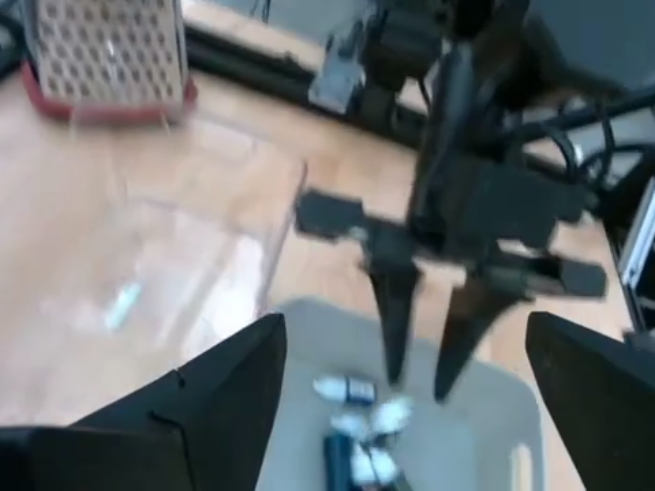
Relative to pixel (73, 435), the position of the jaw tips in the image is higher.
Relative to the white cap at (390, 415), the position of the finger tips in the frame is higher.
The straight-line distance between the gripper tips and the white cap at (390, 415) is 26 centimetres.
